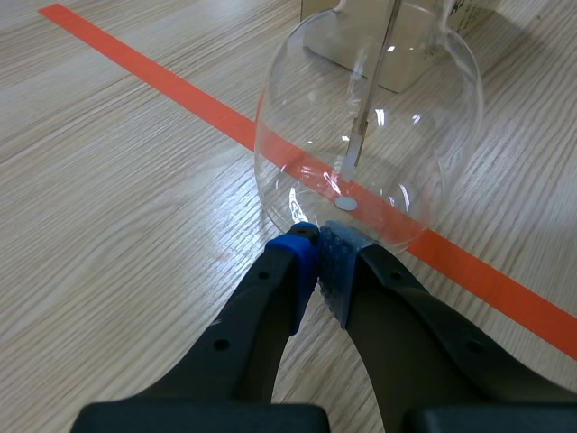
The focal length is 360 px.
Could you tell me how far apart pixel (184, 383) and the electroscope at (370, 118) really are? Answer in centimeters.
I'd say 23.7 centimeters.
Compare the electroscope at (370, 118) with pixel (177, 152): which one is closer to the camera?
It looks like pixel (177, 152) is nearer.
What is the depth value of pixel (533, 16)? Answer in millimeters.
Depth: 320 millimeters.
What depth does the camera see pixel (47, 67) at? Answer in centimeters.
Roughly 25.5 centimeters from the viewpoint.
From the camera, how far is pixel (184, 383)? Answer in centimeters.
Depth: 6.9 centimeters.
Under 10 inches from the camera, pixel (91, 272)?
yes
